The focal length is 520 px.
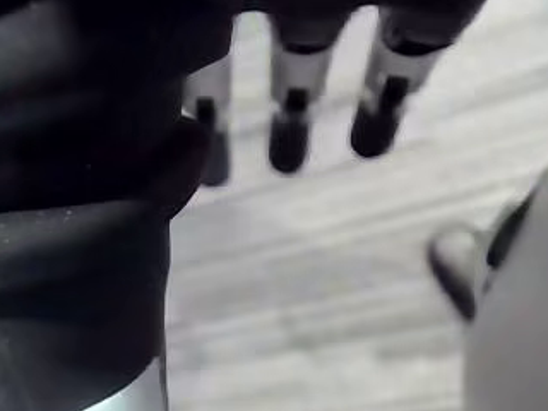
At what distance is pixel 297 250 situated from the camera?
583mm

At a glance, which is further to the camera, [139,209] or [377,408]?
[377,408]

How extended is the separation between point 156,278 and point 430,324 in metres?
0.51

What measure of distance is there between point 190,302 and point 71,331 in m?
0.55

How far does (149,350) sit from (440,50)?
0.368 ft

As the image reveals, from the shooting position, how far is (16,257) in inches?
2.35

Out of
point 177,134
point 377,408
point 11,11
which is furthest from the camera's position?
point 377,408

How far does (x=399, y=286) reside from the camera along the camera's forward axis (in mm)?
553

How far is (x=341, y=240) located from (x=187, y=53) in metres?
0.52

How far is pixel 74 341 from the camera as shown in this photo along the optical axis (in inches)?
2.84

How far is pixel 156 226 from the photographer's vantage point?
72 millimetres

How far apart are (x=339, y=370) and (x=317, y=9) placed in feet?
1.69

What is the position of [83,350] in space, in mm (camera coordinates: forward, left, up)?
(73, 28, -21)

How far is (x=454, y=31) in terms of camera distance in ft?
0.39

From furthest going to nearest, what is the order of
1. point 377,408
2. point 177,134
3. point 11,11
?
1. point 377,408
2. point 177,134
3. point 11,11

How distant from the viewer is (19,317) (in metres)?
0.07

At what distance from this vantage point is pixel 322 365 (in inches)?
22.16

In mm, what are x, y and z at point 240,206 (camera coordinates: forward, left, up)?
(600, 39, -1)

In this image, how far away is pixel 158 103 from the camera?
0.06 m

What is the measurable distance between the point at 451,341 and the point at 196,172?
1.704ft

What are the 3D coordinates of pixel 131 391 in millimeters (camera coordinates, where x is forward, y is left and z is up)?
(83, 24, -31)

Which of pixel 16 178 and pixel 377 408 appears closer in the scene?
pixel 16 178

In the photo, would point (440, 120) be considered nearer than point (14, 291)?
No
